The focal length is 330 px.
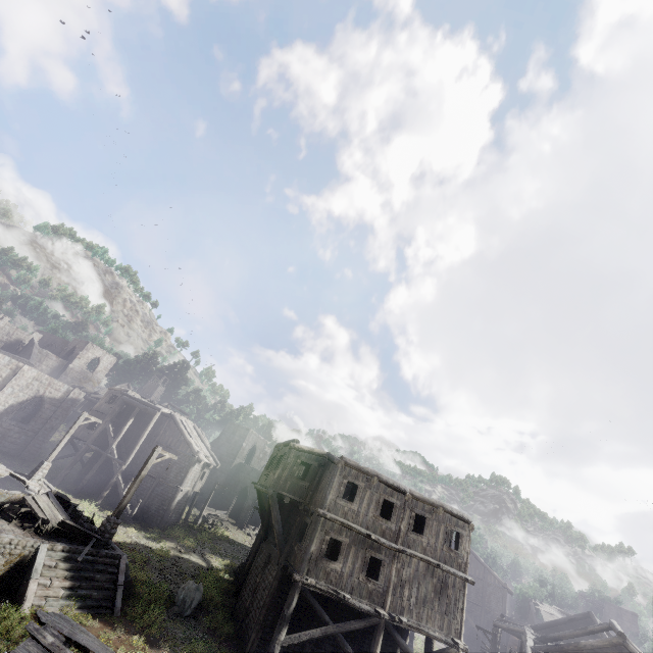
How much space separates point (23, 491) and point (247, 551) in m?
24.3

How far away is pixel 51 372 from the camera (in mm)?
54219

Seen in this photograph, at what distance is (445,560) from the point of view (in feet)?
58.8

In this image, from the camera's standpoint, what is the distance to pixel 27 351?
51062 mm

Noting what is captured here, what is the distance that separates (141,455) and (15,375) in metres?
14.1

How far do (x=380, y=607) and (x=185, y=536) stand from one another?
20520 mm

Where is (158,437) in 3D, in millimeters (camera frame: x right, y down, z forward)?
(-17301, 11412, 33656)

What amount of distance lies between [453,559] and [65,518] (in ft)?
65.1

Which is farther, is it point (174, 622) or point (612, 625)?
point (612, 625)

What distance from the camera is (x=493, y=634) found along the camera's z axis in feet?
83.4

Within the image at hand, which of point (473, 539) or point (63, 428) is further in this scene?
point (473, 539)

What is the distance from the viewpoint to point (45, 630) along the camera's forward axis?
630 centimetres

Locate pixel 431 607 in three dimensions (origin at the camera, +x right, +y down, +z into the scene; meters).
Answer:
(5.35, 14.38, 16.70)

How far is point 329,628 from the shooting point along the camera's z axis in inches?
584

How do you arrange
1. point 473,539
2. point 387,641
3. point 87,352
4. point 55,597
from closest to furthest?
1. point 55,597
2. point 387,641
3. point 87,352
4. point 473,539

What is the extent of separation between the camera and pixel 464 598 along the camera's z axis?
17469mm

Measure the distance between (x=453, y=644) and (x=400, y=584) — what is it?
12.7ft

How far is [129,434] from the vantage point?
34.1m

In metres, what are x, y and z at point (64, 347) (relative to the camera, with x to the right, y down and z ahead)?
(-51.85, 4.14, 64.69)

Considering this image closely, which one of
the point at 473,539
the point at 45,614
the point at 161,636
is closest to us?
the point at 45,614

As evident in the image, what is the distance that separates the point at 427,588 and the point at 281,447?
10985mm

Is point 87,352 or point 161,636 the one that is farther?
point 87,352

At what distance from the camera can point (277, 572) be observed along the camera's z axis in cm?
1678
